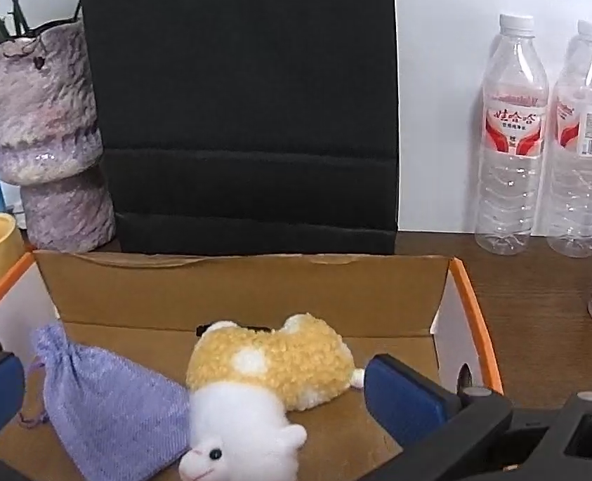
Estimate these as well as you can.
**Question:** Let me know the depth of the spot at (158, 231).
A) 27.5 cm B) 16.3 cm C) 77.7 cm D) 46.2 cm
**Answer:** D)

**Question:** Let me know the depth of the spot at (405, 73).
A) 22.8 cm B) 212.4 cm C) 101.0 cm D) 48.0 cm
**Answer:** D)

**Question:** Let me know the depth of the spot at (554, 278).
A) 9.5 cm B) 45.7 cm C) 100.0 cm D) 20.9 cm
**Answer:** B)

